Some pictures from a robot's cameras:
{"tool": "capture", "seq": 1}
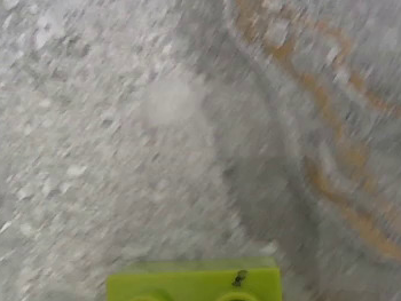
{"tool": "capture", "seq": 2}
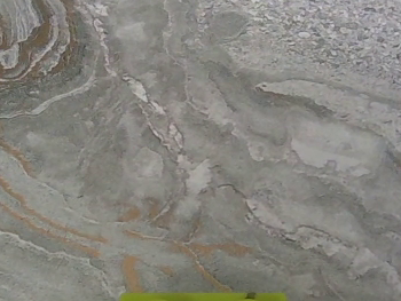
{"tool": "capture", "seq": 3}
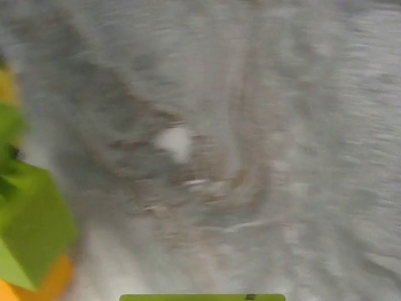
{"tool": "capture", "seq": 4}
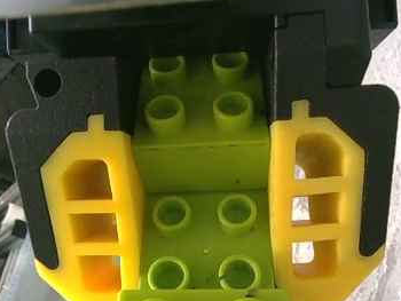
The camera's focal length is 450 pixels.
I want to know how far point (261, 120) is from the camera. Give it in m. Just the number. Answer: 0.104
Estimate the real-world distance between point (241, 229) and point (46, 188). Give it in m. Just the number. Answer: 0.045
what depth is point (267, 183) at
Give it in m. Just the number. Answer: 0.109
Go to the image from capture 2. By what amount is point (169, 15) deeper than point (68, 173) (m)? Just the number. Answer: 0.025
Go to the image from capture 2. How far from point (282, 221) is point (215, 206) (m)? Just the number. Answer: 0.017
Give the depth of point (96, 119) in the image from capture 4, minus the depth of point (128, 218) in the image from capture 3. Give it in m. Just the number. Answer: -0.135
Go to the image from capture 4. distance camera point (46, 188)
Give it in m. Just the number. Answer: 0.099
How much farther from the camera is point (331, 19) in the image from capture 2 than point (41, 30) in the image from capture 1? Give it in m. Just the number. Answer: 0.032
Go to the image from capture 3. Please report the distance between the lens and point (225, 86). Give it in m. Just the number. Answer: 0.241
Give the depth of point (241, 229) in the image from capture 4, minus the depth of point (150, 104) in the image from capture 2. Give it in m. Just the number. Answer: -0.022
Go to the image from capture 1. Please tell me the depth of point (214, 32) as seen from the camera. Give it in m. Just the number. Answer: 0.104
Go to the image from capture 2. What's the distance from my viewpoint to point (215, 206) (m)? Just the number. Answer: 0.111
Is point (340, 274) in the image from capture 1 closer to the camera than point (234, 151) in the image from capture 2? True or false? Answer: true
